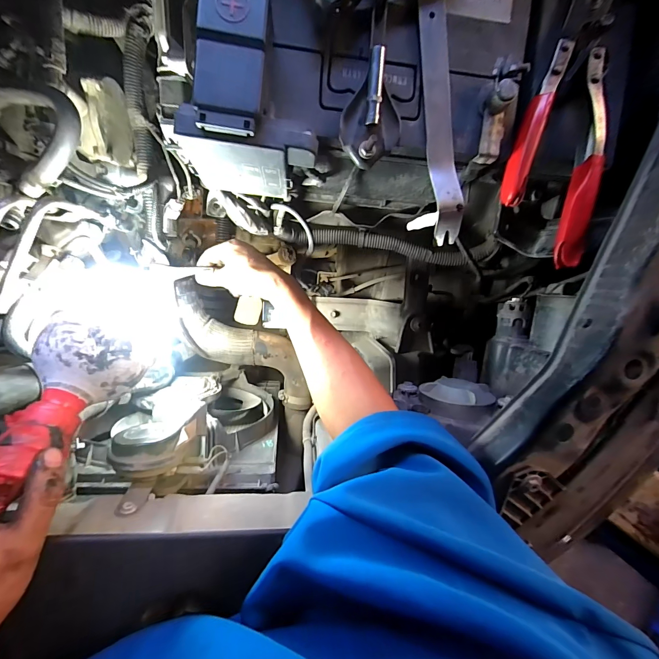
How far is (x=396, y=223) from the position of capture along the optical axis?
51.1cm

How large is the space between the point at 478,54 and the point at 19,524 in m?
0.478

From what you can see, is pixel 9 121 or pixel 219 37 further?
pixel 9 121

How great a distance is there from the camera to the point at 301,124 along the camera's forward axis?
0.243 meters

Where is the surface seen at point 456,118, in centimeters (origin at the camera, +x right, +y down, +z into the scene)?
(10.6, -17.6, 28.2)

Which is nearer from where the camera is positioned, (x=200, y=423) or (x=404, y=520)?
(x=404, y=520)

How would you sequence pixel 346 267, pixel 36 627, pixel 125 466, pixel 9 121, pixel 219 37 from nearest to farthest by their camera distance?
pixel 219 37 < pixel 36 627 < pixel 125 466 < pixel 9 121 < pixel 346 267

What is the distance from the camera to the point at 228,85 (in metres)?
0.221

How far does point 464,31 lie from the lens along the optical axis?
10.57 inches

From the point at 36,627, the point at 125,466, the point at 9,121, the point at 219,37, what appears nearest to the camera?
the point at 219,37

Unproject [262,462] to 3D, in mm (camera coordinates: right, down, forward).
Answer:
(-90, 178, 453)

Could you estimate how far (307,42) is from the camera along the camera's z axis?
0.855 ft

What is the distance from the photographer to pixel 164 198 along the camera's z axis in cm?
49.7

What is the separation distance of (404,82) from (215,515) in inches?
16.27

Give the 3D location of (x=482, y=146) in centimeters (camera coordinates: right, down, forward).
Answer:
(12.6, -15.1, 28.0)

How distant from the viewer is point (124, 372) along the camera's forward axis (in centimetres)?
30.8

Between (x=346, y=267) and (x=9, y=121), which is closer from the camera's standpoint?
(x=9, y=121)

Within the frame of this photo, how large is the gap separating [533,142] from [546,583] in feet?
1.029

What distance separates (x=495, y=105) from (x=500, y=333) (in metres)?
0.229

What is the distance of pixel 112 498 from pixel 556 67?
1.820 ft

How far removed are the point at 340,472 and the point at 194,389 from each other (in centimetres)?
35.3

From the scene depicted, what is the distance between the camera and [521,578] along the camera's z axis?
0.199m

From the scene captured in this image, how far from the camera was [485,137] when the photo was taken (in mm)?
279
